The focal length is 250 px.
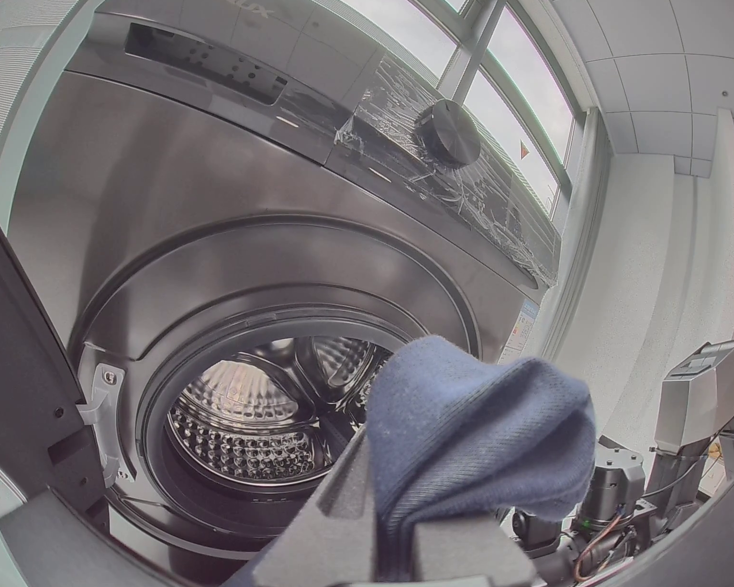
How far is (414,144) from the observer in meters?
0.168

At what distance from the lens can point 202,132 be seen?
117 mm

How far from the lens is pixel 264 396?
19.37 inches

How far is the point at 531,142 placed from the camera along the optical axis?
1.320 metres

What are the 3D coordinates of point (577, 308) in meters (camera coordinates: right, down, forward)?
(1.945, 0.141, 1.836)

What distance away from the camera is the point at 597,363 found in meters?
1.576

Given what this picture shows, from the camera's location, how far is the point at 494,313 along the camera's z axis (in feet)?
0.916

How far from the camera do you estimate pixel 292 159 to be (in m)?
0.145

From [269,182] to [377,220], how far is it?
8.1 cm

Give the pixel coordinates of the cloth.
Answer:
(475, 432)

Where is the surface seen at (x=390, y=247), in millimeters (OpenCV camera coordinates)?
(19, -37, 197)

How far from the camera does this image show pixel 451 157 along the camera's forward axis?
17.6cm

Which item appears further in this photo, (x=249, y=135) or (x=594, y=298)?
(x=594, y=298)

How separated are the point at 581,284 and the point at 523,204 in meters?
2.308

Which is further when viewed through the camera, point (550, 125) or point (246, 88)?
point (550, 125)

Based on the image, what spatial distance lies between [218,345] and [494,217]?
266 mm

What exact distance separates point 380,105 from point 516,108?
1.632 meters

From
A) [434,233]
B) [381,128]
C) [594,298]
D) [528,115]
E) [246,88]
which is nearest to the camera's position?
[246,88]
